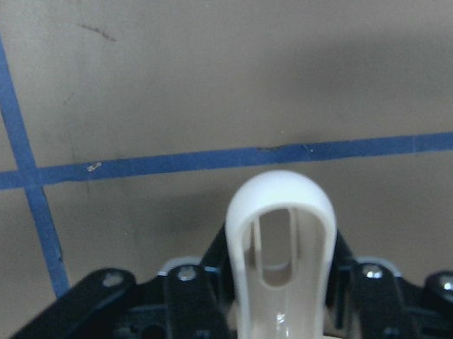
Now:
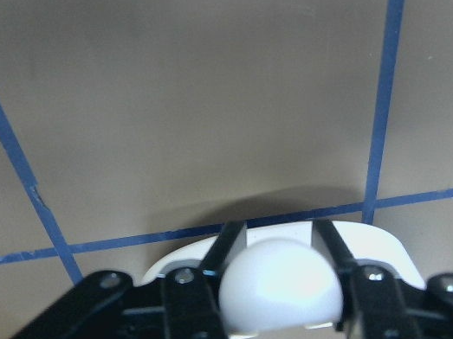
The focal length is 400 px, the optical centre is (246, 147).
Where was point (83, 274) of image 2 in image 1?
out of view
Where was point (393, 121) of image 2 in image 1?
out of view
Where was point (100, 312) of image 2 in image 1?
on the gripper
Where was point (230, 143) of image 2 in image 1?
out of view
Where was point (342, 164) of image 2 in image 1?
out of view
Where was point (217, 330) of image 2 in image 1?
on the gripper
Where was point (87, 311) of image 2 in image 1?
on the gripper
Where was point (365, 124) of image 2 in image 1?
out of view
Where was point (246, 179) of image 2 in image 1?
out of view
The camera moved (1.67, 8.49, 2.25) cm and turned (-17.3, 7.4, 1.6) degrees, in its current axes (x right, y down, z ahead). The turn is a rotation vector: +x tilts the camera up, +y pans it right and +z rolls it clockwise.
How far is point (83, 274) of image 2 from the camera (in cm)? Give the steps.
Match in image 1: out of view, so can't triangulate
Depth by eye ≈ 31.6 cm
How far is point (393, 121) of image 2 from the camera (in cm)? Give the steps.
Match in image 1: out of view, so can't triangulate
Depth by eye ≈ 27.5 cm
